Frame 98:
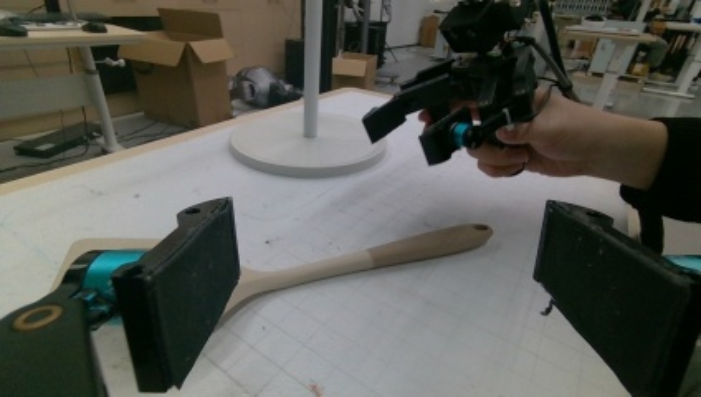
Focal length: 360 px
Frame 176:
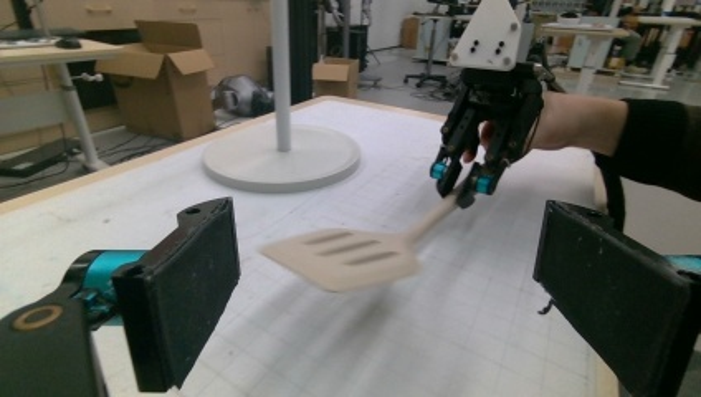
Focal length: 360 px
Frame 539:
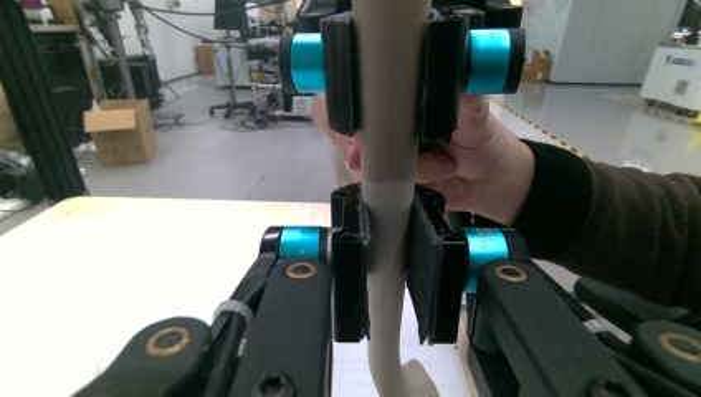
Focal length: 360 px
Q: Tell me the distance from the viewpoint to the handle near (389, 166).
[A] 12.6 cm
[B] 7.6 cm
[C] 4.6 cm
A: [B]
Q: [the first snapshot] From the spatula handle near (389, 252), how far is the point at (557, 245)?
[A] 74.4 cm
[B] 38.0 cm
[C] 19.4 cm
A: [C]
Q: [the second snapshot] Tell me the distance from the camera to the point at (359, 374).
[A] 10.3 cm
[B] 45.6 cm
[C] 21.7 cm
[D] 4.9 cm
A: [C]
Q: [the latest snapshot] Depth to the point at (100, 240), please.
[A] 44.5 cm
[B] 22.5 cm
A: [A]
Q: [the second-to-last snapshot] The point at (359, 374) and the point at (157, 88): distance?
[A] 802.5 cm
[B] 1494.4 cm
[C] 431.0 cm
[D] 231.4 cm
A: [D]
